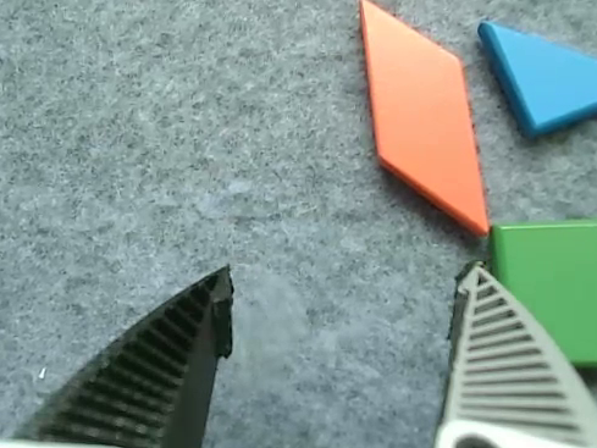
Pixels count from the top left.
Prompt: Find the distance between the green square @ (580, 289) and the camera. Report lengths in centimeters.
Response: 14 centimeters

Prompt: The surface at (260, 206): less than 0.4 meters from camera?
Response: yes

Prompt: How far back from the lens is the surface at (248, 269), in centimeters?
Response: 16 centimeters

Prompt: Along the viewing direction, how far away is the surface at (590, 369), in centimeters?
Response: 14 centimeters

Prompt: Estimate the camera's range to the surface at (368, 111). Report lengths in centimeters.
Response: 16 centimeters

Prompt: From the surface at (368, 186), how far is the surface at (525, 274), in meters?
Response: 0.05 meters

